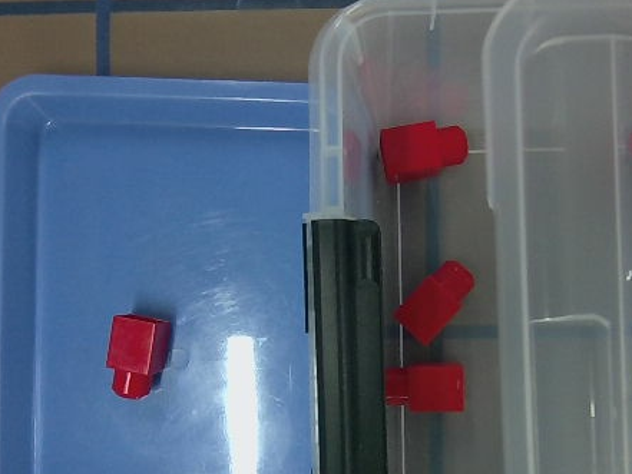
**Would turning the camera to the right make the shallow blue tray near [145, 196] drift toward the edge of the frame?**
yes

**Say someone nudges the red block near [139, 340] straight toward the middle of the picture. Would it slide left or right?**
right

